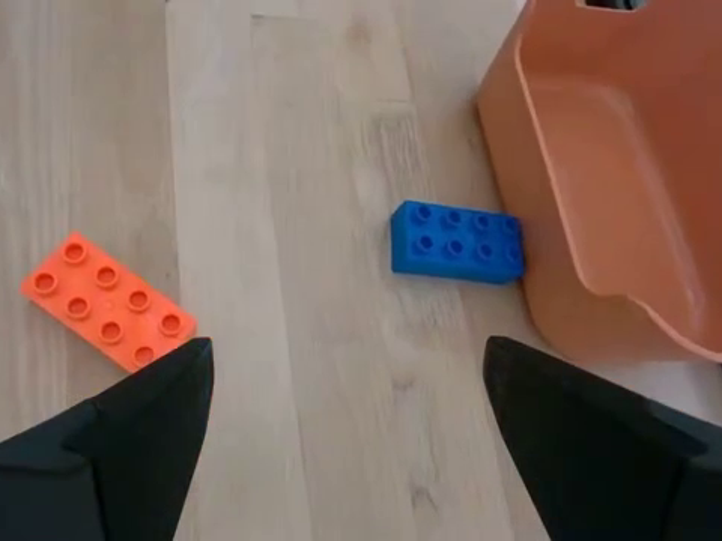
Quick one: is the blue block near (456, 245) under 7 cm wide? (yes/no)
yes
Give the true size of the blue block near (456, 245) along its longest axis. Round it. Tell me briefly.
Maybe 7 cm.
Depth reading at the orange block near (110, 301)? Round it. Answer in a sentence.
I'd estimate 19 cm.
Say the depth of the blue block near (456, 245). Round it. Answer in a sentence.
That's 24 cm.
